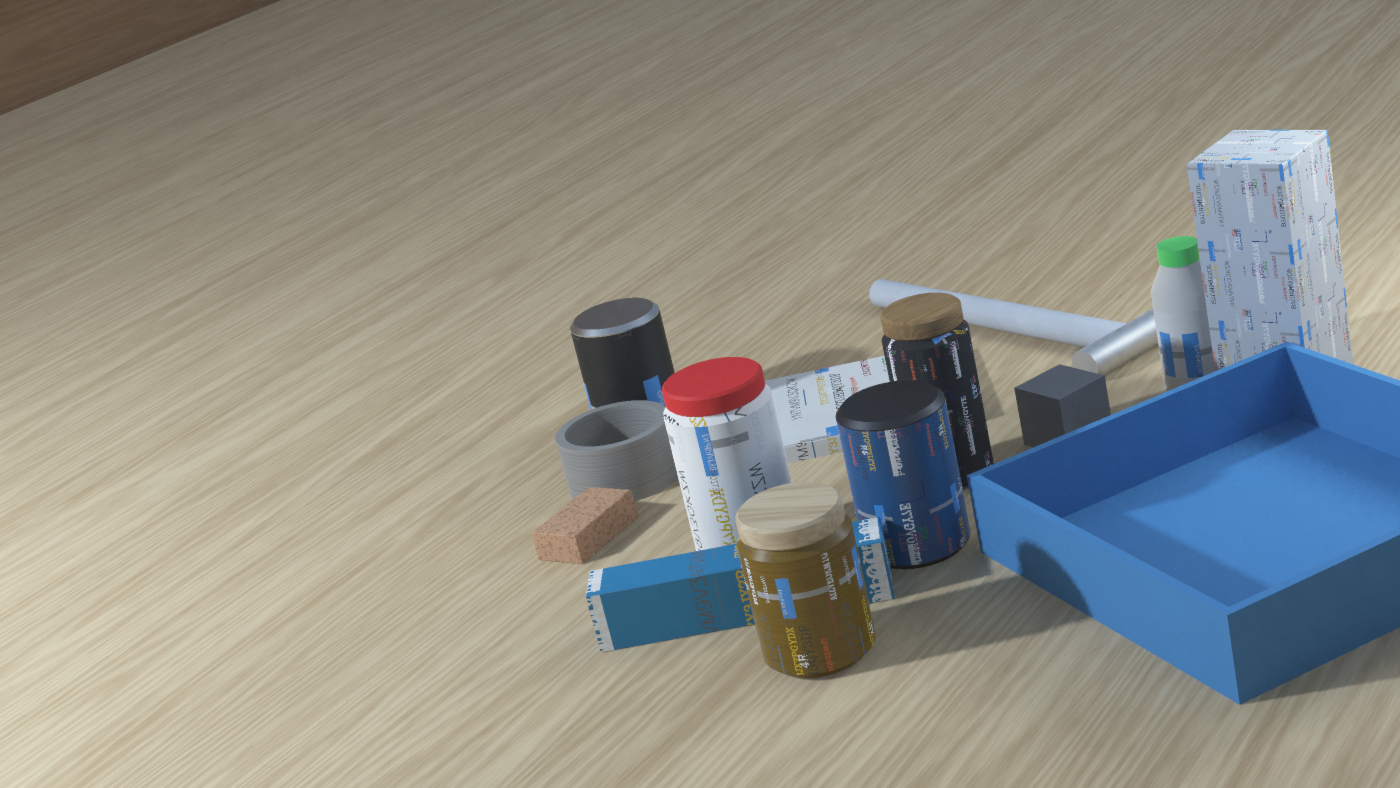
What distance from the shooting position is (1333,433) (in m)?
1.448

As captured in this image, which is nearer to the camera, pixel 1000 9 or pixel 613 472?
pixel 613 472

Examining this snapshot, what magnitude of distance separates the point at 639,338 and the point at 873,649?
1.405ft

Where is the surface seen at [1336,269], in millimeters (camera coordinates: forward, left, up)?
(1497, -456, 89)

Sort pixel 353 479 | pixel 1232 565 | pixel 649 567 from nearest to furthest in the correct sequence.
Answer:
1. pixel 1232 565
2. pixel 649 567
3. pixel 353 479

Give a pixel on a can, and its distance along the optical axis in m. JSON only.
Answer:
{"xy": [905, 470], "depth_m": 1.374}

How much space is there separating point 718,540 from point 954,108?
113.3cm

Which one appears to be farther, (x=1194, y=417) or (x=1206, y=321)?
(x=1206, y=321)

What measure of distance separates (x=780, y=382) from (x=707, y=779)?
1.848ft

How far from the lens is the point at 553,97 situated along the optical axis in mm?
2952

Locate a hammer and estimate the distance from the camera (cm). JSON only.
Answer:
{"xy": [1047, 324], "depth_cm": 170.6}

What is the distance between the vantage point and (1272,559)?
1306 millimetres

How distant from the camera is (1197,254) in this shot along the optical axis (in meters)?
1.535

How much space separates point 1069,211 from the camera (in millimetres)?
2013

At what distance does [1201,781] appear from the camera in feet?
3.649

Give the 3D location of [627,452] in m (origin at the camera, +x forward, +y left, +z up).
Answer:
(1.593, 0.055, -0.045)

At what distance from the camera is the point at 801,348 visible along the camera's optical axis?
1.831m

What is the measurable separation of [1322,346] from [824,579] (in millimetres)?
452

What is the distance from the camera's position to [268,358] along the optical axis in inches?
84.07
